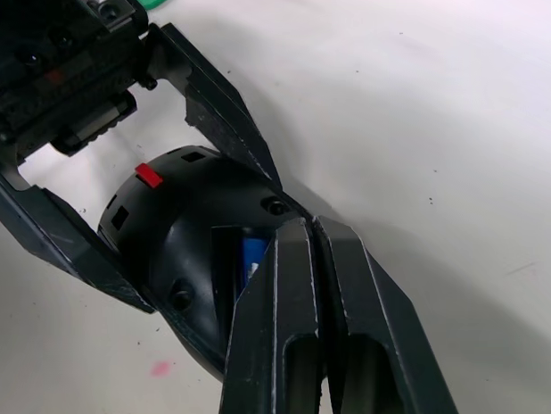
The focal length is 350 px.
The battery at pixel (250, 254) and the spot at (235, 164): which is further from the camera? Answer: the spot at (235, 164)
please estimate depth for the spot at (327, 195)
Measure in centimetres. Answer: The spot at (327, 195) sits about 14.2 centimetres away.
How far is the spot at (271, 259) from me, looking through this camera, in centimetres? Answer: That's 7.6 centimetres.
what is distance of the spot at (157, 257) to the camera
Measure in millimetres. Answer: 112 millimetres.
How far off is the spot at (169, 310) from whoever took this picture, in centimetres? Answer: Around 10.4 centimetres.
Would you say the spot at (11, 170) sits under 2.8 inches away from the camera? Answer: no
